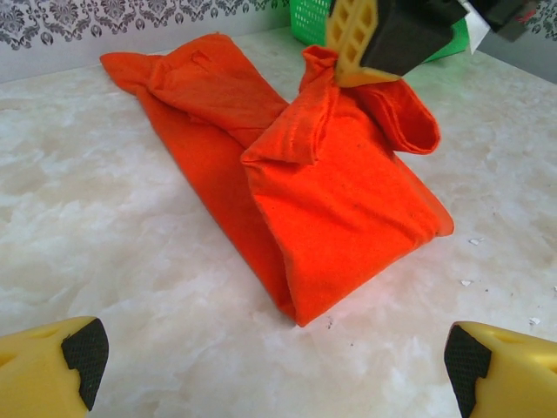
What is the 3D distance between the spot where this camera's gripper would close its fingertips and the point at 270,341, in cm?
15.3

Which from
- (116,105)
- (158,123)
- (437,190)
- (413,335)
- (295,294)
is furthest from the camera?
(116,105)

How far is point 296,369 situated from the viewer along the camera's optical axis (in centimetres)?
22.5

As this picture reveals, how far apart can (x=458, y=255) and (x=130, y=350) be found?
0.904 ft

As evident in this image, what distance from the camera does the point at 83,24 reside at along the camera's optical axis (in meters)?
0.436

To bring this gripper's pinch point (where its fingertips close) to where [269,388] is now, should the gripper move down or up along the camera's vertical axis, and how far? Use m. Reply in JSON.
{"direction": "down", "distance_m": 0.078}

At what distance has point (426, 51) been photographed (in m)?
0.193

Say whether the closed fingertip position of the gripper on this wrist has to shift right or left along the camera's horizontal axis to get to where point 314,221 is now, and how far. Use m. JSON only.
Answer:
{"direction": "right", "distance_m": 0.027}

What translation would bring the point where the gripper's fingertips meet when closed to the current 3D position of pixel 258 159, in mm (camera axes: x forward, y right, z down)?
(118, -10, -66)

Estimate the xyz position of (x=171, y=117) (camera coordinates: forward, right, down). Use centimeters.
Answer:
(39.3, -11.7, -10.9)

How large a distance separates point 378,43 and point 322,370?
0.656ft

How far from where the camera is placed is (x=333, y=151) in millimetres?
231

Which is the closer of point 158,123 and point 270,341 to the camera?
point 270,341

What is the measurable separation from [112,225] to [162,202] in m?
0.047

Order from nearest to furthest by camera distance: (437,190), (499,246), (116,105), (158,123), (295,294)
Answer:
(295,294) → (499,246) → (437,190) → (158,123) → (116,105)

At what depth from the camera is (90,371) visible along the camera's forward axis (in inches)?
3.45

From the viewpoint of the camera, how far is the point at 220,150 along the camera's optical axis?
36.2 cm

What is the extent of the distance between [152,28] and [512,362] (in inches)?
22.00

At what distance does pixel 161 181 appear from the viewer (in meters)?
0.332

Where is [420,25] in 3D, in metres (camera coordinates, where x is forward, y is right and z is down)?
(0.173, 0.076, -0.095)

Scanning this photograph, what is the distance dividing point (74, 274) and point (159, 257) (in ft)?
0.207

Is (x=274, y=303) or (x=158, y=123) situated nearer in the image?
(x=274, y=303)

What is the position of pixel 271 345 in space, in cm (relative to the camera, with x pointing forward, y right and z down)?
(23.5, -0.1, 9.2)

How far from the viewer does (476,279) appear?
286mm

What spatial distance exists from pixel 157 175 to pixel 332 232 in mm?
193

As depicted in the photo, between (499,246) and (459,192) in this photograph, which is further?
(459,192)

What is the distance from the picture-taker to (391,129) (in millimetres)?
237
